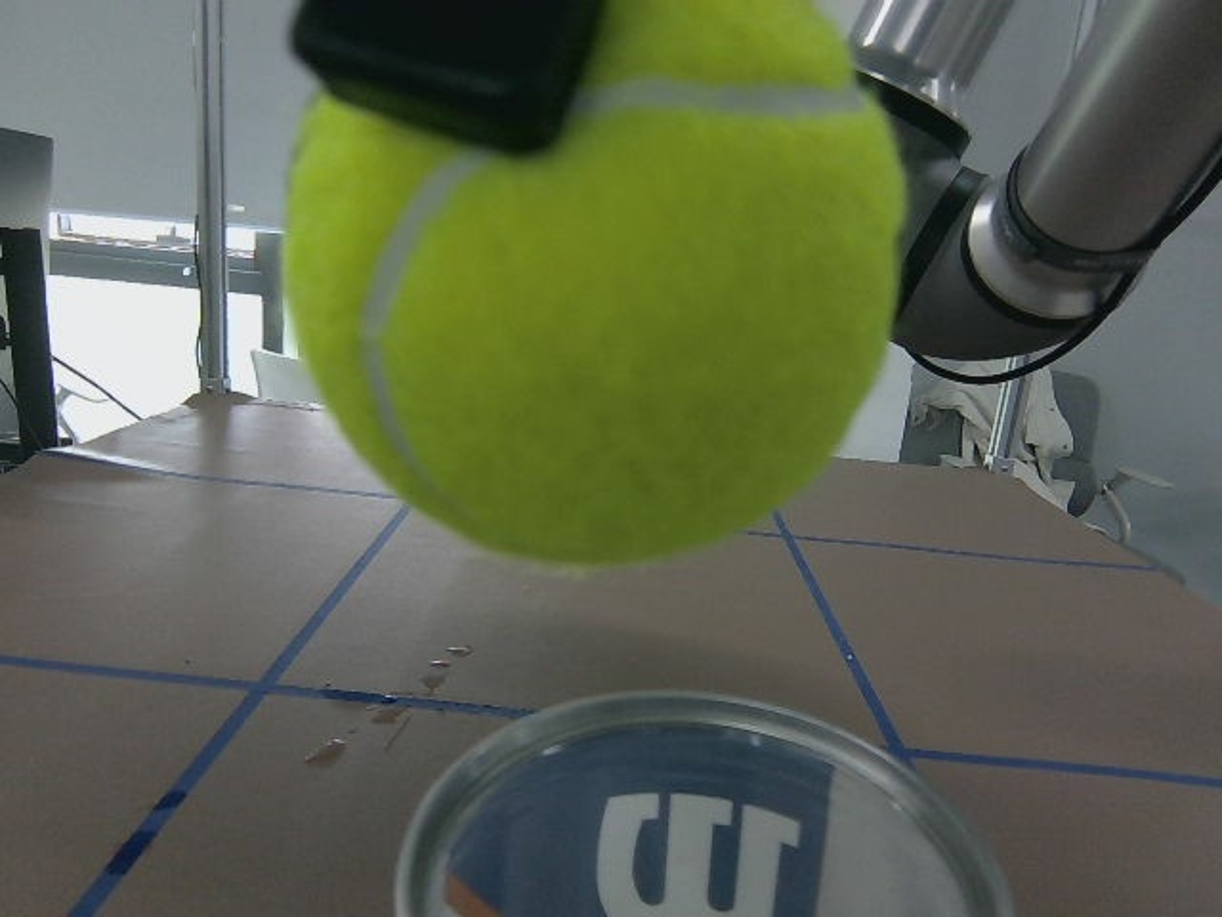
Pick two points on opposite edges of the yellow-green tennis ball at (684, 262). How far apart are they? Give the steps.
Actual size ~ 7.1 cm
Edge pixels: (318, 384), (903, 190)
Apparent size = sqrt((903 - 318)**2 + (384 - 190)**2) = 616 px
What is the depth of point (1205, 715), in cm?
64.6
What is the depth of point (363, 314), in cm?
9.7
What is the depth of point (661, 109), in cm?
8.6
